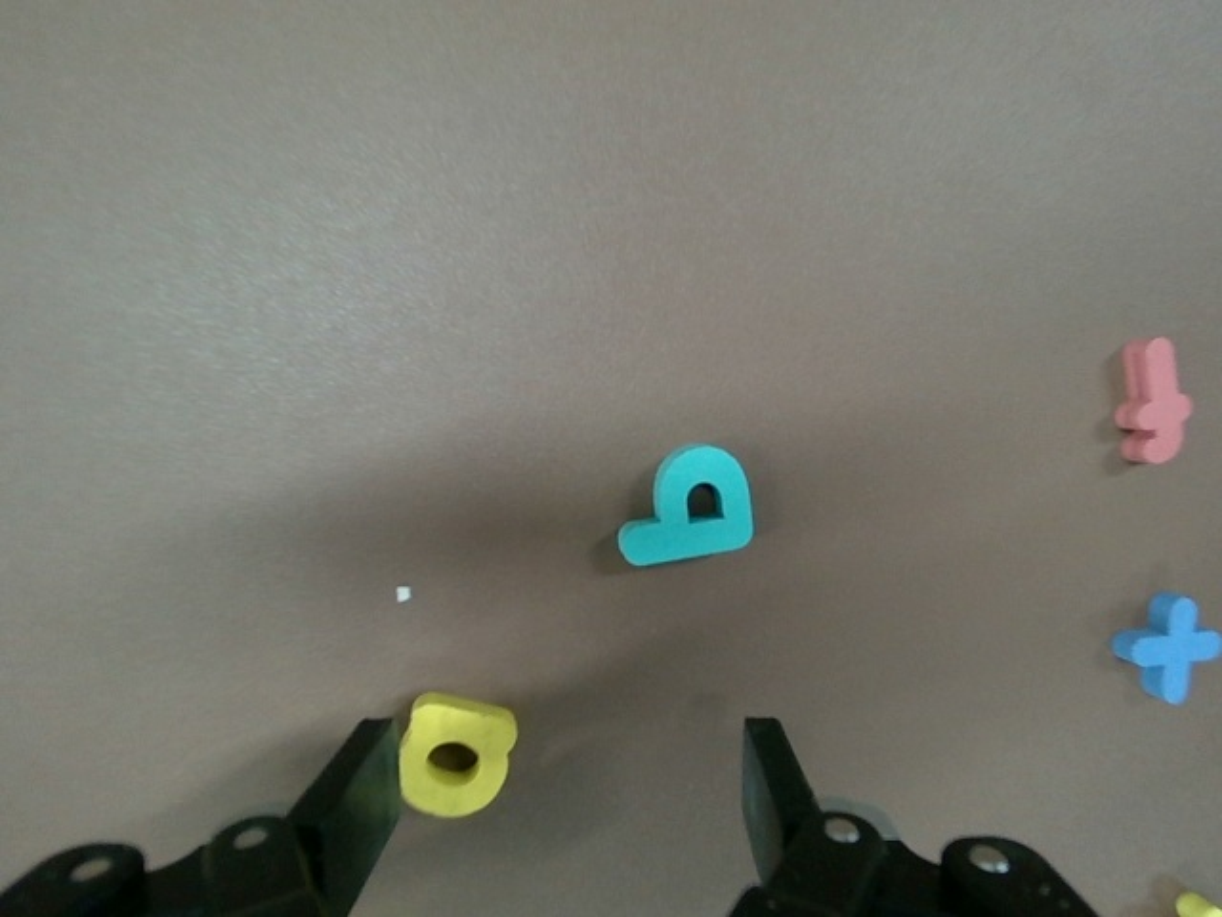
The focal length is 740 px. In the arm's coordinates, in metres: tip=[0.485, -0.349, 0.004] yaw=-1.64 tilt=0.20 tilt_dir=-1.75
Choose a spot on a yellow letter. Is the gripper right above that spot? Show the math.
Yellow letter: at (455, 753)
Where the gripper would land: (562, 720)
Offset right in the picture ≈ -0.026 m
Offset up in the picture ≈ -0.005 m
Picture right, in the arm's axes = (cos(yaw), sin(yaw)) = (cos(-1.64), sin(-1.64)) = (-0.069, -0.998)
Picture up, in the arm's axes = (-sin(yaw), cos(yaw)) = (0.998, -0.069)
Move = offset right · picture right + offset up · picture up = -0.026 · (-0.069, -0.998) + (-0.005) · (0.998, -0.069) = (-0.003, 0.026) m
Goal = tip + move = (0.485, -0.349) + (-0.003, 0.026) = (0.482, -0.323) m
Length of the move = √((-0.003)² + 0.026²) = 0.026 m
Lined up (within 0.02 m)? 0.026 ≥ 0.02, so no
